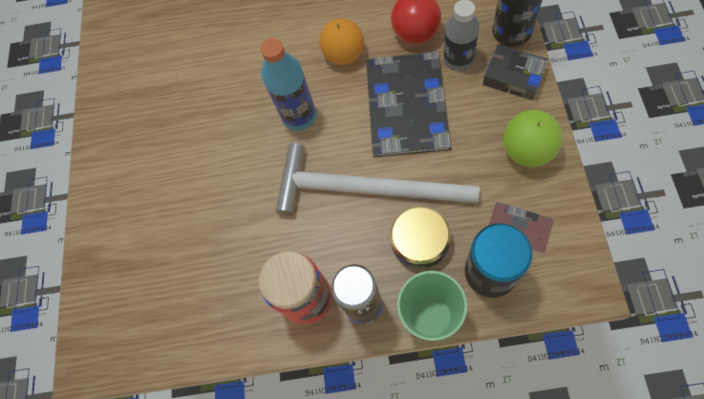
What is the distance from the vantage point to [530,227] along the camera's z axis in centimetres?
76.3

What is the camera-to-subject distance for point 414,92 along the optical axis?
85.5 centimetres

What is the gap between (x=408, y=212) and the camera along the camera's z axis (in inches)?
29.79

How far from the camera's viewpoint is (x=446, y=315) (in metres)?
0.730

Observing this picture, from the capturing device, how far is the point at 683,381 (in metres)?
1.288

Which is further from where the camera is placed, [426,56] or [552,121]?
[426,56]

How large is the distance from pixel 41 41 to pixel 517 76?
1.761 metres

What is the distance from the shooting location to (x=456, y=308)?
0.695 metres

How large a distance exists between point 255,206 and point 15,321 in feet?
3.695

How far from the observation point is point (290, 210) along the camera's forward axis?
79.5 centimetres

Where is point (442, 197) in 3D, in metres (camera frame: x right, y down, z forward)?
(0.133, -0.003, 0.776)

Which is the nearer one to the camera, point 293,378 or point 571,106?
point 293,378

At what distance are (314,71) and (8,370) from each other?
1.258 meters

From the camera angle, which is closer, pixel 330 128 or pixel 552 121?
pixel 552 121

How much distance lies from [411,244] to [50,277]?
1.285 metres

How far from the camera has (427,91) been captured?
33.59 inches

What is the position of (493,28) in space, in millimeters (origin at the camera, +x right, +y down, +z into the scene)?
(234, -283, 877)

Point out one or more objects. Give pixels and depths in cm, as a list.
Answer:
- book [407, 104]: 84.9 cm
- card [525, 222]: 76.7 cm
- can [357, 294]: 62.3 cm
- bottle [460, 36]: 79.2 cm
